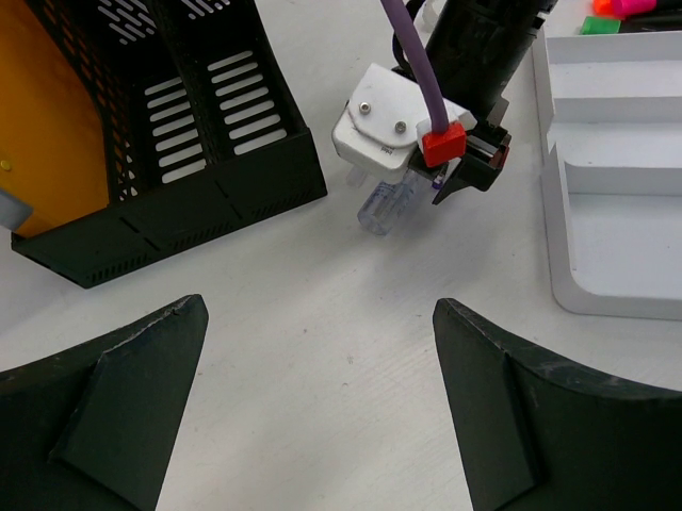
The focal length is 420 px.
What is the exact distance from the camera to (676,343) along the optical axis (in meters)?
0.304

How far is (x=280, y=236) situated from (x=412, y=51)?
0.249m

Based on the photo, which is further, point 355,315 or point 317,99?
point 317,99

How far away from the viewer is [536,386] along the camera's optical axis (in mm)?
75

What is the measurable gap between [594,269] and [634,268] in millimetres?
30

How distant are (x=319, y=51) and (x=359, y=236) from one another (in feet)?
0.841

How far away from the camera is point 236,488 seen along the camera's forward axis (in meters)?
0.306

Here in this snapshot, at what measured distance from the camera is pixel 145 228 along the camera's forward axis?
352mm

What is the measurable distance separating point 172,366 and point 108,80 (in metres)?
0.419

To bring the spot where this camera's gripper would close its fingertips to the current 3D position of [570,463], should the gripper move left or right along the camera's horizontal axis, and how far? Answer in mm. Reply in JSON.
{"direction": "right", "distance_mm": 42}

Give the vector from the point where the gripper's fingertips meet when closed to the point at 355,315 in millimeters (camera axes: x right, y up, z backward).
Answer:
(24, -30, -200)

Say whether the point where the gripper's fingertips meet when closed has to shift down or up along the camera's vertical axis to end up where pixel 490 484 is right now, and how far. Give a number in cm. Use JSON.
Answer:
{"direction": "down", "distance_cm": 3.6}

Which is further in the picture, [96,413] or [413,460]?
[413,460]

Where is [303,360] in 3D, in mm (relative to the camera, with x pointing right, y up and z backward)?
(-24, -82, -339)

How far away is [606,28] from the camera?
0.422 m

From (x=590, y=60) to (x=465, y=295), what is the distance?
11.44 inches

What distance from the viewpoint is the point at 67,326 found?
385 mm

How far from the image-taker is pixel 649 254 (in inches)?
13.05

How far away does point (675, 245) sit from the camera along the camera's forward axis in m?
0.332

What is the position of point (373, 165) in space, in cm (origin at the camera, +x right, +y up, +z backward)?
(2.0, 4.6, -20.7)

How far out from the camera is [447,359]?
0.439 feet

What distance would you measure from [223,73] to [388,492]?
0.467m

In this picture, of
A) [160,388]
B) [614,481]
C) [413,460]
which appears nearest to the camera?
[614,481]

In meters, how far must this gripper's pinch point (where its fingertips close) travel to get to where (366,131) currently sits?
0.096

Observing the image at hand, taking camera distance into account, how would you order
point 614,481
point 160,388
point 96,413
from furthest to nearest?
point 160,388 > point 96,413 > point 614,481

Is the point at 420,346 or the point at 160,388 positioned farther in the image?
the point at 420,346

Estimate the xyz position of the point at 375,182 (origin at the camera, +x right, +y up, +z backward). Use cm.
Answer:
(4.1, 7.4, -40.3)
